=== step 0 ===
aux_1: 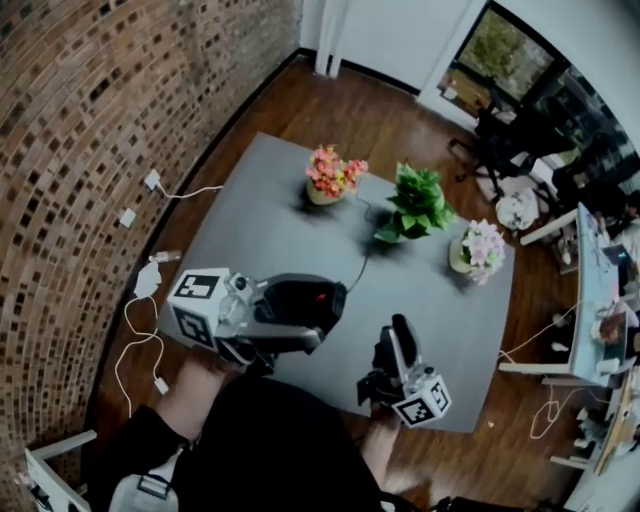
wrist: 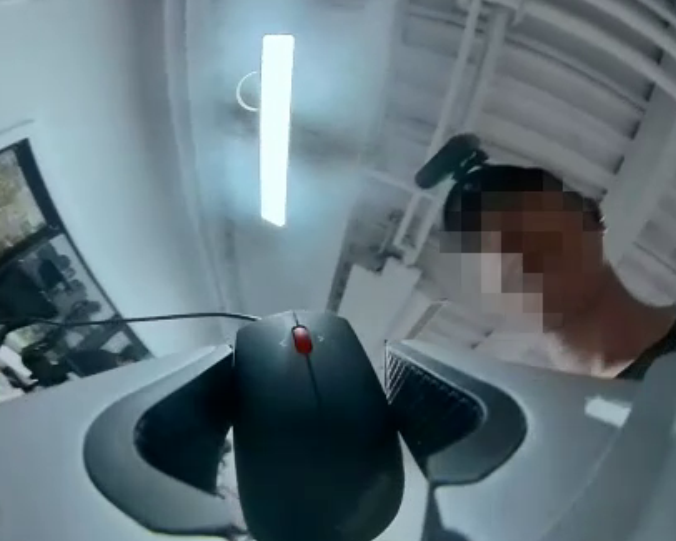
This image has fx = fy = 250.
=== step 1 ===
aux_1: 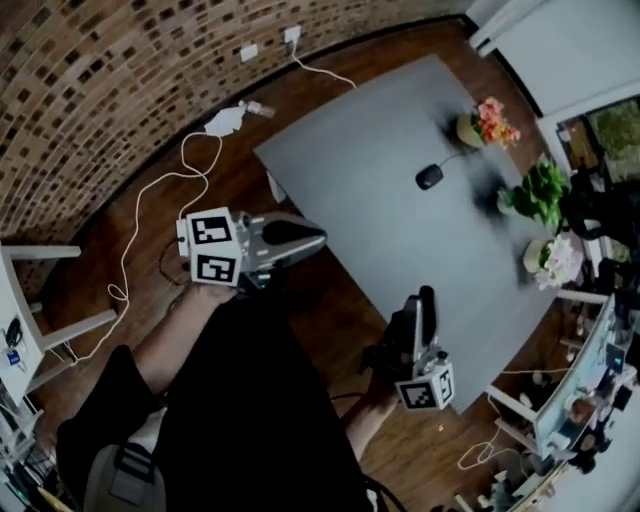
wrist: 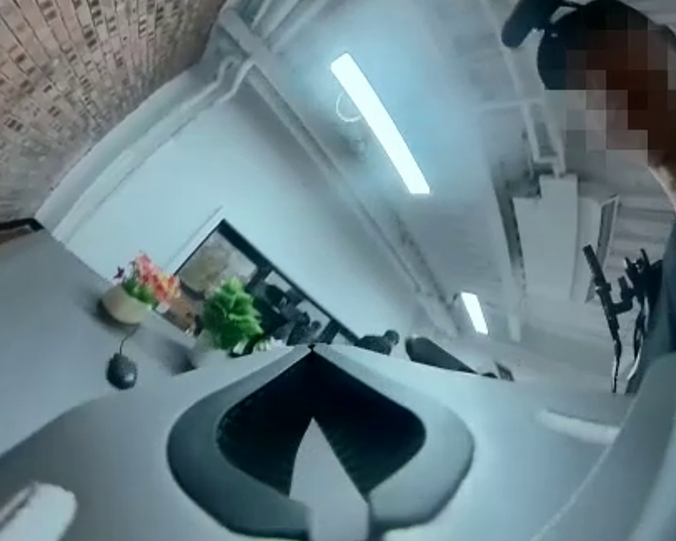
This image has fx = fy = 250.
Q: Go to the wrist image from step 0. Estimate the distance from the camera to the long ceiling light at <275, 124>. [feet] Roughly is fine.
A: 4 feet
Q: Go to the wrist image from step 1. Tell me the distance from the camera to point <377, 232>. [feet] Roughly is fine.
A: 11 feet
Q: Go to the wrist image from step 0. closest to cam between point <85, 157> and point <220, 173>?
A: point <85, 157>
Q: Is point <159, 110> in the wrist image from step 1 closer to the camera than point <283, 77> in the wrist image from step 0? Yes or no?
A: no
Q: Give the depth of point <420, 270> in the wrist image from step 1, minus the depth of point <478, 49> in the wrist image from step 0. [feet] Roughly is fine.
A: 10 feet
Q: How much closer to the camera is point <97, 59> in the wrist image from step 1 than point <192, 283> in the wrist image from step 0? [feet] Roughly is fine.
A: 10 feet
